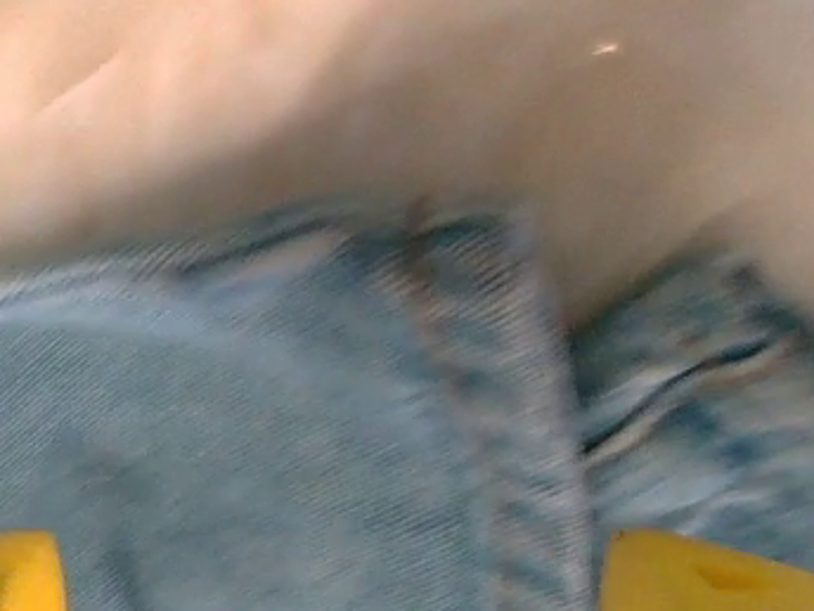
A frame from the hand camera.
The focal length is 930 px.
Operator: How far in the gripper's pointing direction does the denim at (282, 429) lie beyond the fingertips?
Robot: It's 6.9 centimeters.
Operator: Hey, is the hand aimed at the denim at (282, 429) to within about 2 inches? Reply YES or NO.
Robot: YES
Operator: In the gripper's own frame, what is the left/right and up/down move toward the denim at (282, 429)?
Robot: It's 0.8 centimeters to the left and 3.6 centimeters down in the gripper's frame.
